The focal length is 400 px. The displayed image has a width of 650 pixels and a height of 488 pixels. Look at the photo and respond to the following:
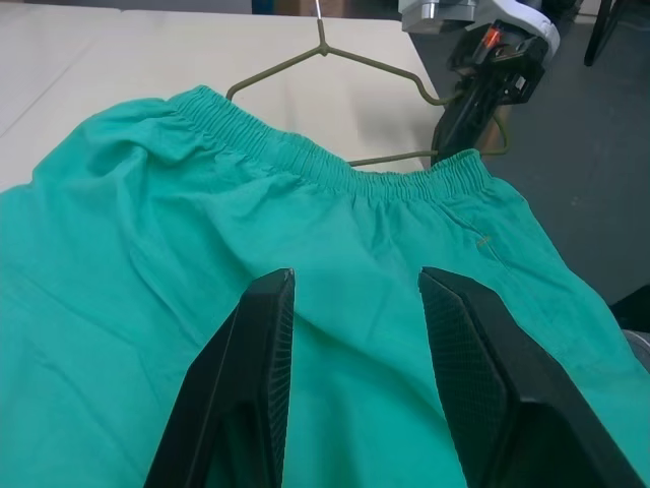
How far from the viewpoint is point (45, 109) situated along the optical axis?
0.360 m

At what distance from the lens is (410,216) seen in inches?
9.69

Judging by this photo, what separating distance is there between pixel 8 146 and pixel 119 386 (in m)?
0.252

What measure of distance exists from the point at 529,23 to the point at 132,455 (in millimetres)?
308

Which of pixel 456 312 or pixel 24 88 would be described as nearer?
pixel 456 312

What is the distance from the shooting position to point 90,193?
23.1 cm

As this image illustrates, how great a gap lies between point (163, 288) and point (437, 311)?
0.500 ft

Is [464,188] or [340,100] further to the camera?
[340,100]

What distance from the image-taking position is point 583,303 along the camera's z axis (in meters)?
0.205

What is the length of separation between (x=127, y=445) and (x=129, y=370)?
0.032 meters

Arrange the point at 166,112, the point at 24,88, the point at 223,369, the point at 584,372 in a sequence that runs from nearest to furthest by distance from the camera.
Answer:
the point at 223,369 → the point at 584,372 → the point at 166,112 → the point at 24,88

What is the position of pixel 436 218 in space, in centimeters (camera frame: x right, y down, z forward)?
(6.8, -1.8, 24.6)

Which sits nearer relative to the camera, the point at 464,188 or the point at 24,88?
the point at 464,188

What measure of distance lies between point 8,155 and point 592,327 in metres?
0.400

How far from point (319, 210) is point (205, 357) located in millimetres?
170

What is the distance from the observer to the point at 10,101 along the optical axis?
0.366 metres

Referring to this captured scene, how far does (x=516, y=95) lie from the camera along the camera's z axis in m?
0.266

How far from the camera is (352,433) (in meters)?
0.154

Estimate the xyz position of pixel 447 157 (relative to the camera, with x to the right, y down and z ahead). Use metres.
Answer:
(0.085, -0.063, 0.280)

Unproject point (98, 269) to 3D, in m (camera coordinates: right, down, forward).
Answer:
(-0.118, 0.012, 0.207)

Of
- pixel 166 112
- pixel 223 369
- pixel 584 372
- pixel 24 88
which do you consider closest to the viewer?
pixel 223 369

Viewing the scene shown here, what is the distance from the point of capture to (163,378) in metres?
0.174

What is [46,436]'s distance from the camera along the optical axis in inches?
6.12
